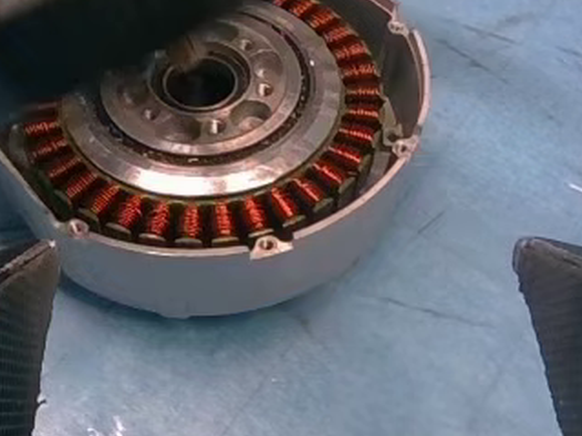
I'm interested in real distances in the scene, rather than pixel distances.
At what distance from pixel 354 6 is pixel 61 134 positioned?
75 mm

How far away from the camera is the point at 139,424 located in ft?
0.468

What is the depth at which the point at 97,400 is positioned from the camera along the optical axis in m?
0.144

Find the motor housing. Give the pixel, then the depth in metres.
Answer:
[197,276], 0.131 metres

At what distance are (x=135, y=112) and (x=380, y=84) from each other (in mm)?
56

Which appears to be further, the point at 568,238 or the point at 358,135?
the point at 568,238

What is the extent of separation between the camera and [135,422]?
143 mm

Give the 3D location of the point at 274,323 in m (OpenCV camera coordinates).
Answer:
(-0.004, 0.023, 0.156)

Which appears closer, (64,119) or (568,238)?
(64,119)

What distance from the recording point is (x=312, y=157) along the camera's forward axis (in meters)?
0.148

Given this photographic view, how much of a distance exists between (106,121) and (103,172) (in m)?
0.013

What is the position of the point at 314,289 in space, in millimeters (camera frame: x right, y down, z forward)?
(5, 16, 161)

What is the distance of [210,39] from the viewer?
0.532 ft

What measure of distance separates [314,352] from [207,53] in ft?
0.231

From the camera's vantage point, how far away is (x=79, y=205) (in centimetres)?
13.8

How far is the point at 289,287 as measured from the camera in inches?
5.57

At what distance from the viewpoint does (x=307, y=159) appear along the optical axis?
14.7cm
